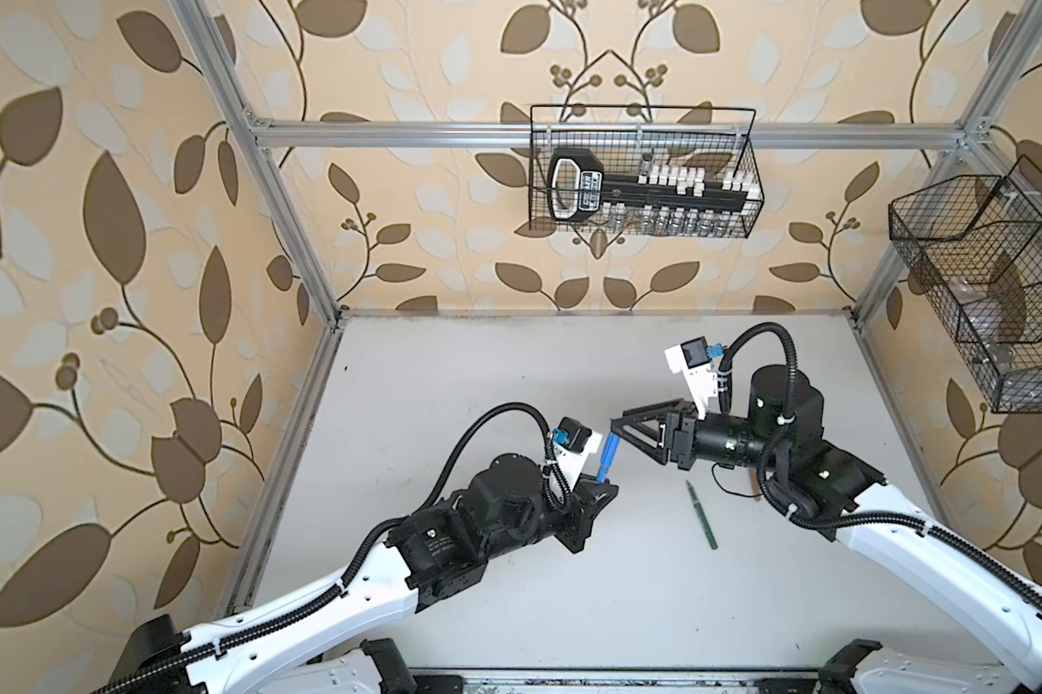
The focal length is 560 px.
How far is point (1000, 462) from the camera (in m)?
0.880
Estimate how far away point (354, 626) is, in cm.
48.8
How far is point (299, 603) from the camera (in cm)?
47.0
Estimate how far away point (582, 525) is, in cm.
61.9
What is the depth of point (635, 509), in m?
0.939
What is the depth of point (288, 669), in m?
0.462
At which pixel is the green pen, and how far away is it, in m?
(704, 525), 0.913 m
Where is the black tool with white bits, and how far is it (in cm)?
(679, 183), 83.2 cm
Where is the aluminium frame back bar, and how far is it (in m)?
(706, 134), 0.915 m
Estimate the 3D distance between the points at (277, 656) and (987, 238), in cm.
106.6
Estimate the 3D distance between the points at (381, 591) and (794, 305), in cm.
106.7
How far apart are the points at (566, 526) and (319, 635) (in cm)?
27.6
